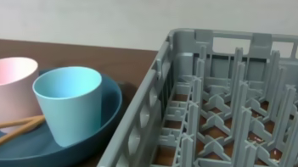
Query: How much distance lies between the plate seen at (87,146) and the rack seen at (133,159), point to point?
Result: Straight-line distance, the plate seen at (87,146) to the rack seen at (133,159): 80 millimetres.
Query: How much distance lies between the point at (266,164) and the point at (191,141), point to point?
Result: Straight-line distance, the point at (266,164) to the point at (191,141): 137 millimetres.
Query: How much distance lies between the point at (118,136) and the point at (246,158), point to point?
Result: Straight-line distance, the point at (118,136) to the point at (246,158): 108 millimetres.
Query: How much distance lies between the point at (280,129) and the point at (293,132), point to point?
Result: Straight-line distance, the point at (280,129) to the point at (293,132): 67 millimetres.
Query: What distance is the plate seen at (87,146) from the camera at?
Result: Looking through the camera, the plate seen at (87,146) is about 307 millimetres away.
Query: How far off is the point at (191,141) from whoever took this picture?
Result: In camera coordinates, the point at (191,141) has a depth of 231 millimetres.
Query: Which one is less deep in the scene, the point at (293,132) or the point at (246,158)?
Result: The point at (293,132) and the point at (246,158) differ in depth, and the closer of them is the point at (246,158).
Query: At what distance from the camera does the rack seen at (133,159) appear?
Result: The photo places the rack seen at (133,159) at a depth of 248 millimetres.
